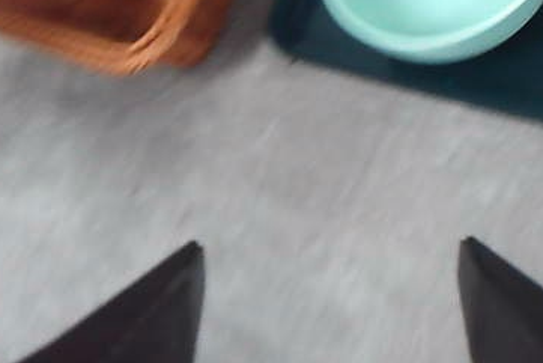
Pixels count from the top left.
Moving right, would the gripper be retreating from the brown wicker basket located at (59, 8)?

Yes.

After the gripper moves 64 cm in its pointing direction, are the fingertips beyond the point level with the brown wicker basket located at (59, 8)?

Yes.

